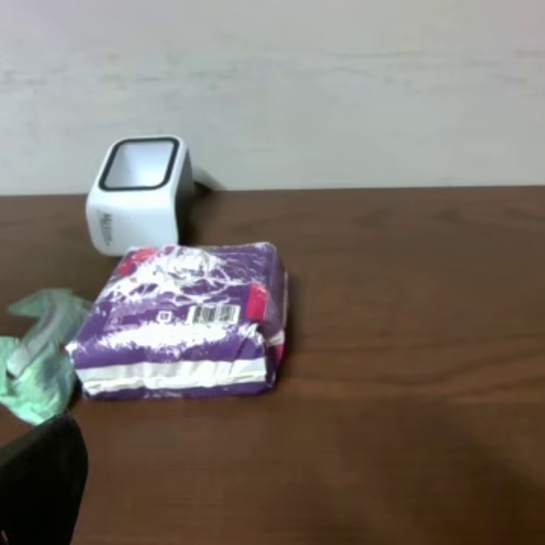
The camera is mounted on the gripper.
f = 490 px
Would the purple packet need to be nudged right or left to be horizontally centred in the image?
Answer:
right
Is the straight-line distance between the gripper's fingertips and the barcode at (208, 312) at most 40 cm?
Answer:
yes
